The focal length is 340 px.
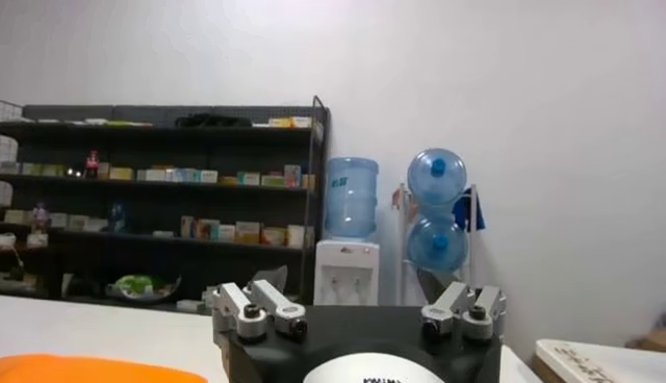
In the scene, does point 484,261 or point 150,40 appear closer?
point 484,261

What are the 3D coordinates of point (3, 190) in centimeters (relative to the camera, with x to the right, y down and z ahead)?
(-230.7, -1.4, 234.4)

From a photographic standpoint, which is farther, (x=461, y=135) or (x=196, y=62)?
(x=196, y=62)

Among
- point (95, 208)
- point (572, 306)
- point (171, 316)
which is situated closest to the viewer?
point (171, 316)

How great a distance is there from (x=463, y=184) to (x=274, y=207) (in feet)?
3.568

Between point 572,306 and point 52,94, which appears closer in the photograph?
point 572,306

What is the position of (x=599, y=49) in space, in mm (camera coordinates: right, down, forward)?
(1451, -790, 1862)

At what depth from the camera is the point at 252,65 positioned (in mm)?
2178

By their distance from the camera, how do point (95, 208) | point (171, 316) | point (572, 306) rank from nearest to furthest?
point (171, 316) < point (572, 306) < point (95, 208)

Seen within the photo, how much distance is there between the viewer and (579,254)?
1.811 metres

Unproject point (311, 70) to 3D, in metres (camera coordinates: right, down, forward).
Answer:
(-0.156, -0.761, 2.113)

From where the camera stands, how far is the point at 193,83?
2232 mm

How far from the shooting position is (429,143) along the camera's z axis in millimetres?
1974

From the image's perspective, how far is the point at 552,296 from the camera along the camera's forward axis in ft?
5.965

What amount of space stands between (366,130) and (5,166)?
7.849 ft

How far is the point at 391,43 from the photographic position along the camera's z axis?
2046 millimetres

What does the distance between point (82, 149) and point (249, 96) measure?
1209 millimetres

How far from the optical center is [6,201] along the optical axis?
7.675 ft

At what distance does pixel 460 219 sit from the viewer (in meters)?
1.629

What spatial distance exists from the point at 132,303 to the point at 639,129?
290.0cm

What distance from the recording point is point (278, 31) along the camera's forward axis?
2165 mm

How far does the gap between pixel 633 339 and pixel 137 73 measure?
3328mm

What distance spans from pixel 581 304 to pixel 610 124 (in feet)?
3.218
